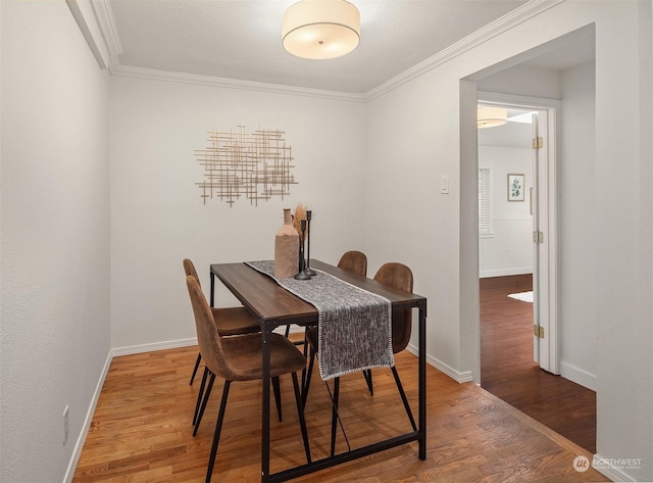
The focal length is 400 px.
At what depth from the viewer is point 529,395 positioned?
287 centimetres

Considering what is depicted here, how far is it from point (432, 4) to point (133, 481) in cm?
285

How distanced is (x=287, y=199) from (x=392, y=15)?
6.26ft

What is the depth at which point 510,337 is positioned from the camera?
162 inches

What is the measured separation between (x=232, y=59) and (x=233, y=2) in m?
0.88

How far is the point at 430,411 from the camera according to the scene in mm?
2439

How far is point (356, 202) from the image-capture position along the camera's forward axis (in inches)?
163

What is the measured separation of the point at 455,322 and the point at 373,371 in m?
0.72

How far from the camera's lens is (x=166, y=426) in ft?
7.41

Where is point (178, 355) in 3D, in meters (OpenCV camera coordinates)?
(-1.24, 0.96, 3.34)

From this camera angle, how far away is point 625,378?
178 cm

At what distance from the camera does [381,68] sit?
3289 mm

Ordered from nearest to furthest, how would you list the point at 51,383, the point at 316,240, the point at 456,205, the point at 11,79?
the point at 11,79
the point at 51,383
the point at 456,205
the point at 316,240

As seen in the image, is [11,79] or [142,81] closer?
[11,79]

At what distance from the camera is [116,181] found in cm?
327

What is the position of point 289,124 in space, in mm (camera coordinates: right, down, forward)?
(-355, -1120, 3812)

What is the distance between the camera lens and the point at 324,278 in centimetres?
243

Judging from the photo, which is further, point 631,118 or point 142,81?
point 142,81

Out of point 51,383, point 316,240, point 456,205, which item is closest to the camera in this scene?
point 51,383

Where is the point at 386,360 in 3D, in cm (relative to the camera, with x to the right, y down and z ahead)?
(28, 56, 187)

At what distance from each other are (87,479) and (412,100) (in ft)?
10.8

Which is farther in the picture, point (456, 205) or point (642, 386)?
point (456, 205)

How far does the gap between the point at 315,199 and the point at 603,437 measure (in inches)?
112
